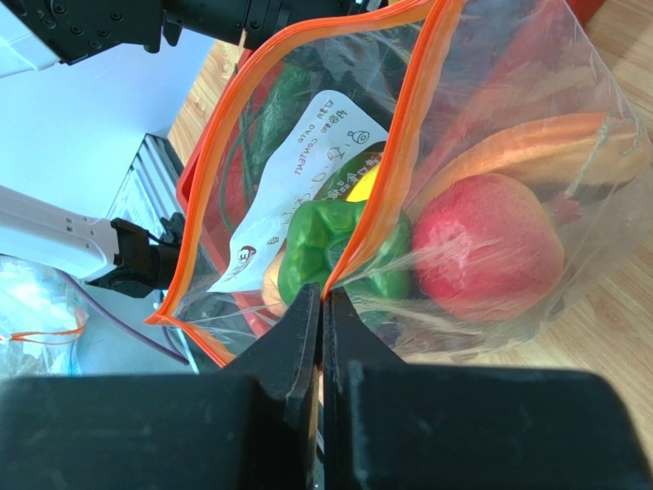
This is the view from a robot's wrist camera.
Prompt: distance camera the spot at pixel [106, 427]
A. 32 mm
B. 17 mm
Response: A

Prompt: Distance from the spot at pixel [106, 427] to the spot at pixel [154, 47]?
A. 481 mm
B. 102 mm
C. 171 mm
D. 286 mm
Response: D

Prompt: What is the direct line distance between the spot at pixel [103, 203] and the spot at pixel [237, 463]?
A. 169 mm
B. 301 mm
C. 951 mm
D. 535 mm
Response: C

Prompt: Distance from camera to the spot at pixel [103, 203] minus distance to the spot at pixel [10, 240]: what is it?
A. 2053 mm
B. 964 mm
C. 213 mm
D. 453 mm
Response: D

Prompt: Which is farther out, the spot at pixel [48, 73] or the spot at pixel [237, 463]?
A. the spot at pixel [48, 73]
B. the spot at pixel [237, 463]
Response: A

